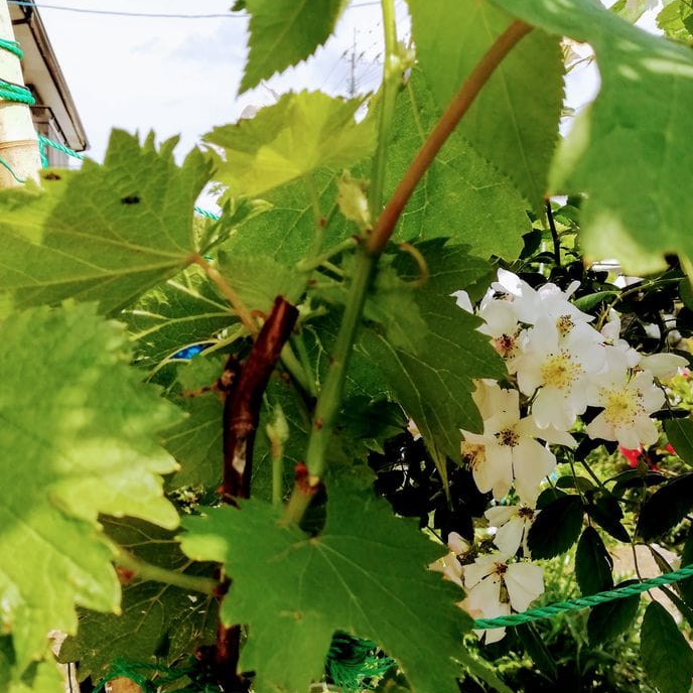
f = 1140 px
Q1. Depth reading at the white flower cluster located at [543, 422]?
a) 638.8 cm
b) 144.4 cm
c) 303.7 cm
d) 68.6 cm
A1. d

Q2. From this vantage point, how far off is the green stem located at [370, 263]?
a) 43.6 cm
b) 80.3 cm
A2. a

Q3. How much is the distance from the white flower cluster located at [543, 422] to the spot at [682, 110]?
a) 35.8 cm
b) 16.4 cm
c) 24.2 cm
d) 11.1 cm
A3. a

Q4. Which of the spot at [138, 272] and the spot at [682, 110] is at the greater distance from the camera?
a) the spot at [682, 110]
b) the spot at [138, 272]
A4. b

Q5. Quick one: depth of the spot at [149, 253]?
a) 84.8 cm
b) 45.4 cm
A5. b

